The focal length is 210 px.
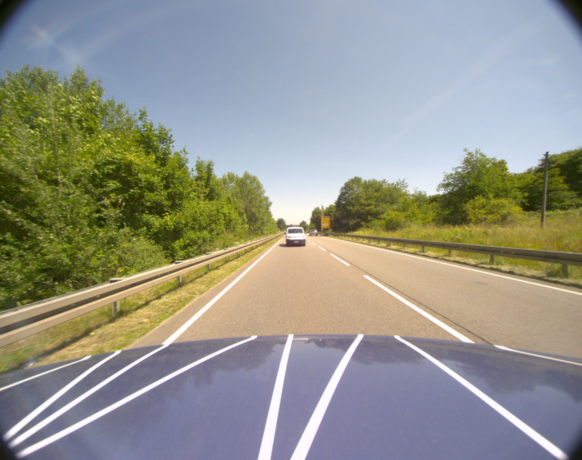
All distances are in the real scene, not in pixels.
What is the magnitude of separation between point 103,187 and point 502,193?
28.9m

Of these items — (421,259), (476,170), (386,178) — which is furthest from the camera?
(386,178)

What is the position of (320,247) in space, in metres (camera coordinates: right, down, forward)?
(2.50, 1.48, 17.38)

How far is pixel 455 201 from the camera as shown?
23427mm

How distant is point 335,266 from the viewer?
867cm

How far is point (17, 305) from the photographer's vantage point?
466cm

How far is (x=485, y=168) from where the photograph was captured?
69.0 feet

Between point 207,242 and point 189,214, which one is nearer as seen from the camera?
point 189,214

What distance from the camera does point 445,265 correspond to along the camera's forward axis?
8.16 metres

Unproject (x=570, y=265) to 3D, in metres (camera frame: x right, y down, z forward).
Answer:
(6.93, 0.89, 5.10)

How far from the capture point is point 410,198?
97.9ft

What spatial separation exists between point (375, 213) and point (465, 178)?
15860mm

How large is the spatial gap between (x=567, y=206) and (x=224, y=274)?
4402cm

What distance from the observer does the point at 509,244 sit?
381 inches

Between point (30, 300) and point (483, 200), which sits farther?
point (483, 200)

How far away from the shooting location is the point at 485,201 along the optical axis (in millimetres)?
19181

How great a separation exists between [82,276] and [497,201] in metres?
27.9

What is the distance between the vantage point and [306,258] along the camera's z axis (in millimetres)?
11303

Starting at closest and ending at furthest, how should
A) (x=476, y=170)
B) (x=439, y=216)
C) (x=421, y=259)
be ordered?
(x=421, y=259) → (x=476, y=170) → (x=439, y=216)

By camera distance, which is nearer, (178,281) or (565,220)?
(178,281)

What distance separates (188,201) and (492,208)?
83.1ft

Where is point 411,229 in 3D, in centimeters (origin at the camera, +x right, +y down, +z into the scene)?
(1091, -6, 1866)

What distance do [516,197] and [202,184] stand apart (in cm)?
2765
